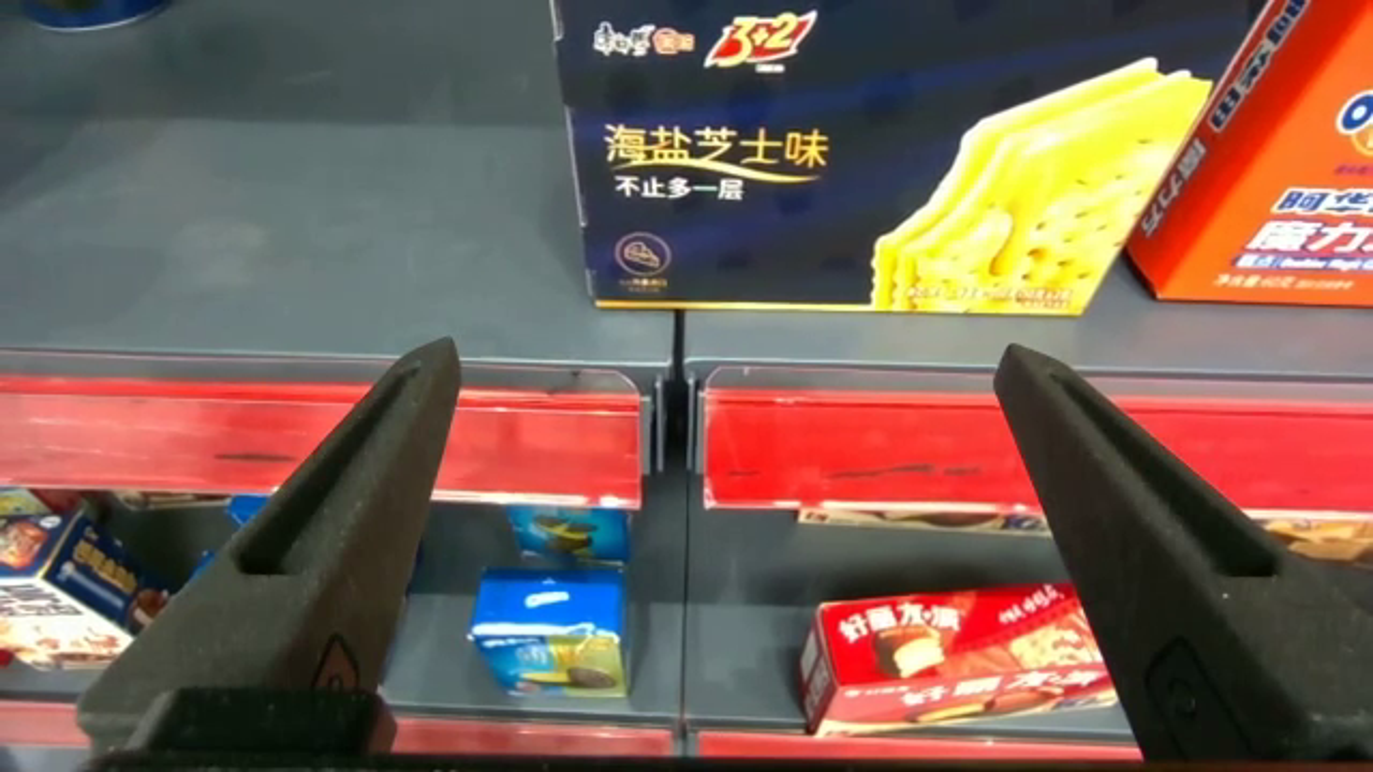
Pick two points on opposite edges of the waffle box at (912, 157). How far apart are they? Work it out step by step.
Real size ~ 15.7 cm
Edge pixels: (573, 157), (1172, 157)
Apparent size = 1172 - 573 = 599 px
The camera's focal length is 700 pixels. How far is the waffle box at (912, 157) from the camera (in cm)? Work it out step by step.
Depth = focal length * real size / apparent size = 700 * 15.7 / 599 = 18.3 cm
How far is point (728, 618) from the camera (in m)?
0.554
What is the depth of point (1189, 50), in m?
0.160
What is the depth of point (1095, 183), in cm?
18.6
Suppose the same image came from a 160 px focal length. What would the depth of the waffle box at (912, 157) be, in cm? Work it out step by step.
Depth = focal length * real size / apparent size = 160 * 15.7 / 599 = 4.2 cm
